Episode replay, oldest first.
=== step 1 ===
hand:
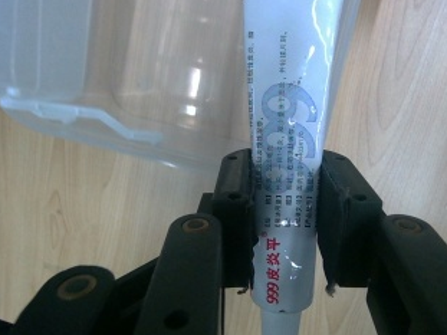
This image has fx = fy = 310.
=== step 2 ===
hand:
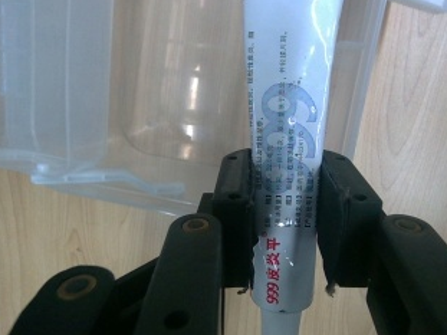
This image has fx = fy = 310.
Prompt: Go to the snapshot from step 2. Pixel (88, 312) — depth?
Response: 5.4 cm

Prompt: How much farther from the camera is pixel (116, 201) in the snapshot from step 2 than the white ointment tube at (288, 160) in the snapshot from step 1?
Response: 21.9 cm

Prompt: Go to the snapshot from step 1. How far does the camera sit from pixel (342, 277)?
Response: 7.8 cm

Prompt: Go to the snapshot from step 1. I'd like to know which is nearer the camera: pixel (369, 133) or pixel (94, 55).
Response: Pixel (369, 133)

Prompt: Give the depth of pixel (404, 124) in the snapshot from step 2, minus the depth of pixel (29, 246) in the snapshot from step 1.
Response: -11.9 cm

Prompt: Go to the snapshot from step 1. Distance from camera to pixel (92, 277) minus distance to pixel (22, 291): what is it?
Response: -29.8 cm

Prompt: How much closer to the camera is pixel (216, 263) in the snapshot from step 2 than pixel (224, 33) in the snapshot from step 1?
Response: 18.7 cm

